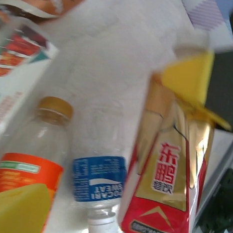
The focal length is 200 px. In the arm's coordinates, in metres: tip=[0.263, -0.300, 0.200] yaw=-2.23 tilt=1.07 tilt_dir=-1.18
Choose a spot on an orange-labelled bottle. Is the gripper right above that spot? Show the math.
Orange-labelled bottle: pixel (26, 172)
Spot straight below the gripper: (37, 199)
Error right in the image ≈ -0.029 m
Error up in the image ≈ 0.021 m
Image right, in the arm's axes = (cos(yaw), sin(yaw)) = (cos(-2.23), sin(-2.23)) = (-0.612, -0.790)
Image up, in the arm's axes = (-sin(yaw), cos(yaw)) = (0.790, -0.612)
Move = error right · image right + error up · image up = -0.029 · (-0.612, -0.790) + 0.021 · (0.790, -0.612) = (0.034, 0.010) m
Goal = tip + move = (0.263, -0.300) + (0.034, 0.010) = (0.297, -0.290) m
Distance to move = √(0.034² + 0.010²) = 0.035 m
Lined up (within 0.02 m)? 0.035 ≥ 0.02, so no
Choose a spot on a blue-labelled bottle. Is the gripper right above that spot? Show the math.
Blue-labelled bottle: pixel (99, 182)
Spot straight below the gripper: (37, 199)
Error right in the image ≈ 0.043 m
Error up in the image ≈ 0.018 m
Image right, in the arm's axes = (cos(yaw), sin(yaw)) = (cos(-2.23), sin(-2.23)) = (-0.612, -0.790)
Image up, in the arm's axes = (-sin(yaw), cos(yaw)) = (0.790, -0.612)
Move = error right · image right + error up · image up = 0.043 · (-0.612, -0.790) + 0.018 · (0.790, -0.612) = (-0.012, -0.045) m
Goal = tip + move = (0.263, -0.300) + (-0.012, -0.045) = (0.251, -0.345) m
Distance to move = √((-0.012)² + (-0.045)²) = 0.047 m
Lined up (within 0.02 m)? 0.047 ≥ 0.02, so no
